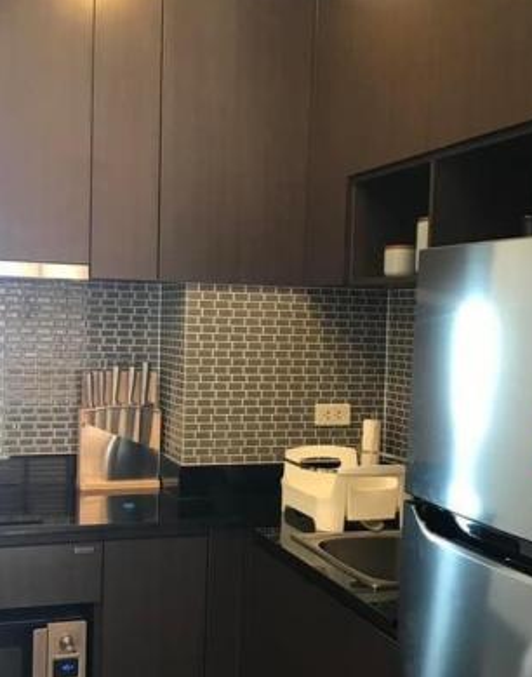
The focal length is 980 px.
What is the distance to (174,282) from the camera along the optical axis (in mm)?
2990

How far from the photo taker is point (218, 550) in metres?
2.76

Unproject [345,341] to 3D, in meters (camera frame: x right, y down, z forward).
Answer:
(0.26, 0.01, 3.26)

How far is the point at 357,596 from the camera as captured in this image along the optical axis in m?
2.06

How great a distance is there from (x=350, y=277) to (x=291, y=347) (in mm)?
472

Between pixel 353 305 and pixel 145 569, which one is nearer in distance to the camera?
pixel 145 569

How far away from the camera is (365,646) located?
2021 mm

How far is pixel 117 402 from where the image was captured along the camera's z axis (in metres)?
3.26

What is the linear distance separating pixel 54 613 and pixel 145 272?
100cm

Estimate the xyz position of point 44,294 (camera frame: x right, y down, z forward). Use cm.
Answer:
(-73, -14, 322)

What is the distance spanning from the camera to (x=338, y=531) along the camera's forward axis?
8.56 ft

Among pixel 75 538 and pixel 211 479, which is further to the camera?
pixel 211 479

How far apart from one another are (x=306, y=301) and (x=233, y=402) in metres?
0.41

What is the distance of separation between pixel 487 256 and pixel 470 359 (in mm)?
173

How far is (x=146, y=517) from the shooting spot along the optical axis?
2.74 metres

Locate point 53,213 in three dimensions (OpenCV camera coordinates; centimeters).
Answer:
(-61, -36, 280)

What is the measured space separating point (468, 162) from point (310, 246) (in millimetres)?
785

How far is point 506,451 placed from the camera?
1.53 meters

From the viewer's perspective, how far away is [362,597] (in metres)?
2.05

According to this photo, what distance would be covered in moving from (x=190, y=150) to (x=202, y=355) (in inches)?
24.7
